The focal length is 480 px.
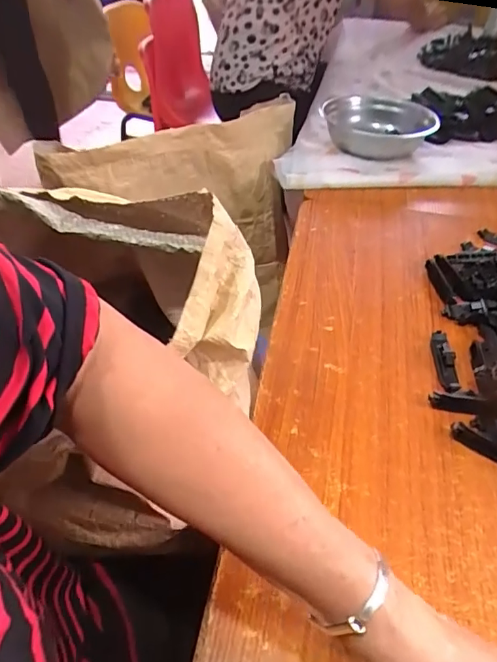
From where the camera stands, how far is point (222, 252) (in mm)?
342

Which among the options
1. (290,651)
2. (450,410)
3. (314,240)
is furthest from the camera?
(314,240)

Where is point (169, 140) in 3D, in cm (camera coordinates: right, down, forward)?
(-11.7, -28.0, 70.6)

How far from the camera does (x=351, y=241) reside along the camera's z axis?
0.644 meters

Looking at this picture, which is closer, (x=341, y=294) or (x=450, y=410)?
(x=450, y=410)

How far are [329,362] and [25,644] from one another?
1.224 ft

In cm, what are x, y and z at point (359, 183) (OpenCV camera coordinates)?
(17.4, -23.1, 75.2)

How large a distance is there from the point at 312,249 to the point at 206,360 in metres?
0.331

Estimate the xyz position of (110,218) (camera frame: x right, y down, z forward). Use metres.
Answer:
(-0.124, -0.101, 0.429)

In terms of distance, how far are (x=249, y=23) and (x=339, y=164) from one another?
2.059 feet

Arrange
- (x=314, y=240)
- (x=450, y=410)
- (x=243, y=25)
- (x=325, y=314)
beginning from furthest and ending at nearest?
(x=243, y=25) > (x=314, y=240) > (x=325, y=314) > (x=450, y=410)

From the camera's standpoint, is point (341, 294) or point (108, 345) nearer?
point (108, 345)

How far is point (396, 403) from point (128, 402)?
31.0 centimetres

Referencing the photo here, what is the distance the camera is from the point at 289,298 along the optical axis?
57.6 cm

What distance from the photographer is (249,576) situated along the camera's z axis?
36.1 centimetres

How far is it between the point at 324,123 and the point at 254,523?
0.770 m

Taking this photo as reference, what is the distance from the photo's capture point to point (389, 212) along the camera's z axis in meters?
0.708

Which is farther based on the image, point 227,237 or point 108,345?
point 227,237

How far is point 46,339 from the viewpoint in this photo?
22.8cm

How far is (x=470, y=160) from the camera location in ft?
2.591

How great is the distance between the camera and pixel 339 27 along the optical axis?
124.8cm

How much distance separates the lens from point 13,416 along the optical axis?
0.755 ft

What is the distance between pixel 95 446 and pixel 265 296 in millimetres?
691
